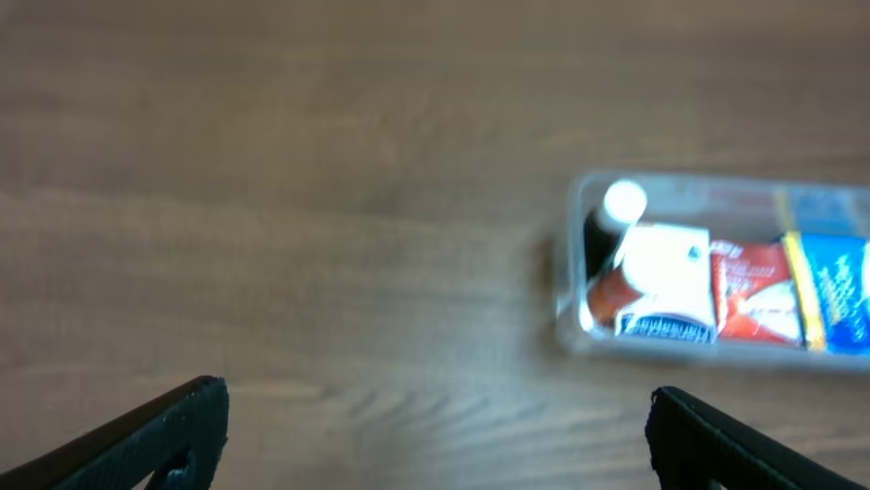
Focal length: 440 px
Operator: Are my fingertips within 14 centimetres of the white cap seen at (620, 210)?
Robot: No
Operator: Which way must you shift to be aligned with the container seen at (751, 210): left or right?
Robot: Right
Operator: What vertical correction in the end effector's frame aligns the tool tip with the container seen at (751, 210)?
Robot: 0.06 metres down
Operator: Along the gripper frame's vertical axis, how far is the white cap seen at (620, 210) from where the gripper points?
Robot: 0.04 metres down
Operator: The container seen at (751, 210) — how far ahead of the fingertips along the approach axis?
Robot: 0.27 metres
